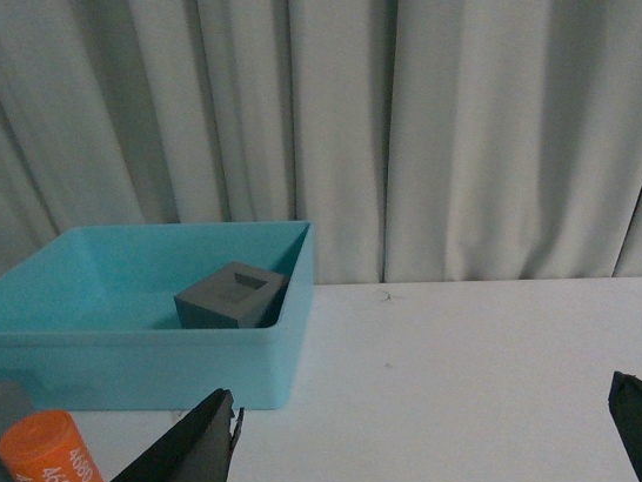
### What's the range from the camera to the orange cylinder? Report lengths in cm. No need to be exact.
Around 32 cm

### Lateral shift needed to align the end effector with the orange cylinder? Report lengths in cm. No need to be exact.
Left: 23 cm

### Looking through the gripper camera, what's the vertical distance between the gripper's aim line and the orange cylinder? Report lengths in cm. No need to be exact.
Down: 19 cm

